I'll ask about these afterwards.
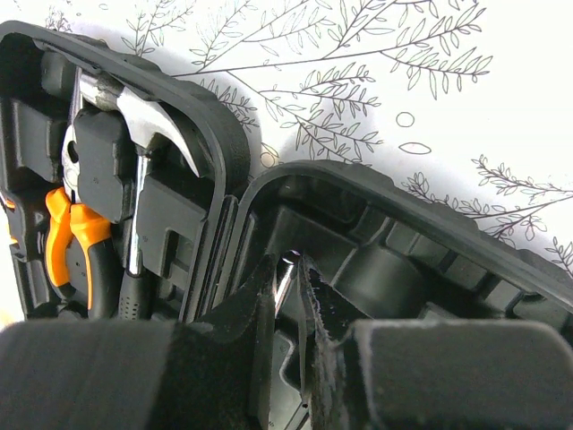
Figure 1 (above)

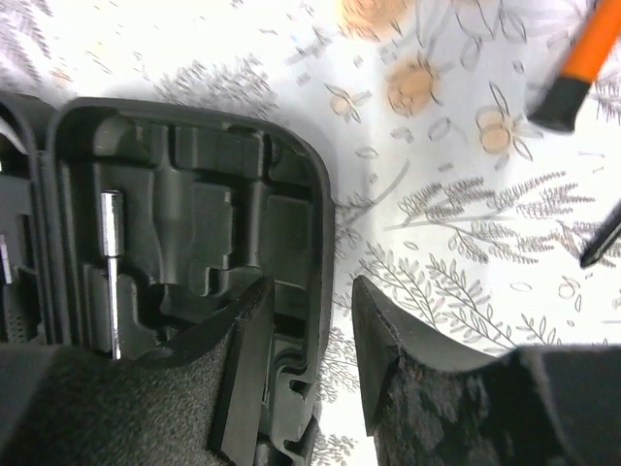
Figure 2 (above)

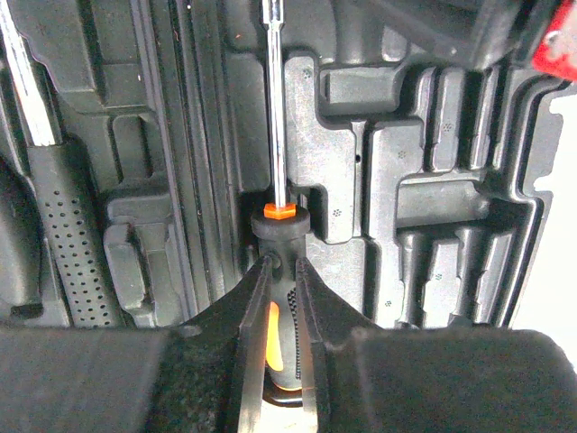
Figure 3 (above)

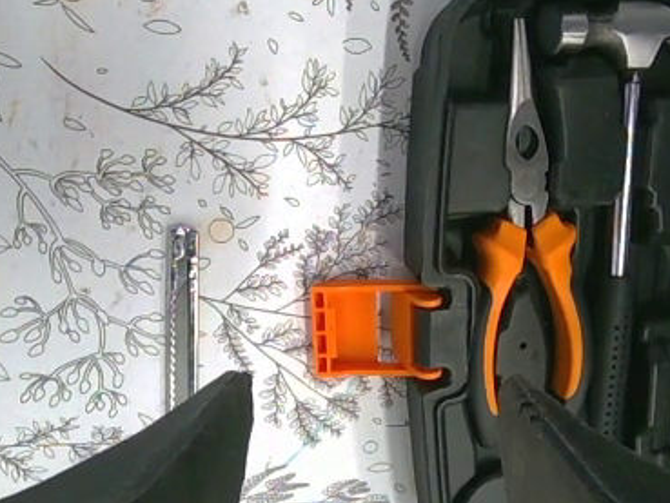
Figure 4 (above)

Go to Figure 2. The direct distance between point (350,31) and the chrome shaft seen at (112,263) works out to 14.9 cm.
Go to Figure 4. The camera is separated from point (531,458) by 11.4 cm.
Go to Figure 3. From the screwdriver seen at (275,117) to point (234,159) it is 2.2 cm.
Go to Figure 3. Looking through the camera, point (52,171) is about 12.6 cm away.
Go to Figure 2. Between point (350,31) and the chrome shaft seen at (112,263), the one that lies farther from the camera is the chrome shaft seen at (112,263).
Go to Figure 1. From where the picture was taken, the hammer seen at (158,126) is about 13.9 cm away.
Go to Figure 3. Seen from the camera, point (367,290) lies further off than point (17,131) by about 4.2 cm.
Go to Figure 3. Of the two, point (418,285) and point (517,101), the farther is point (418,285).
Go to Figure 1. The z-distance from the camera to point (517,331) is 3.3 cm.
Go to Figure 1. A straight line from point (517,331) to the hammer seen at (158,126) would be 13.8 cm long.
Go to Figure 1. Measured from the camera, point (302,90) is 14.0 cm away.
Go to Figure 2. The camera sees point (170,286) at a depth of 18.2 cm.
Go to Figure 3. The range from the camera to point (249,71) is 12.3 cm.
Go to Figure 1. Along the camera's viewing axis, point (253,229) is 14.1 cm out.
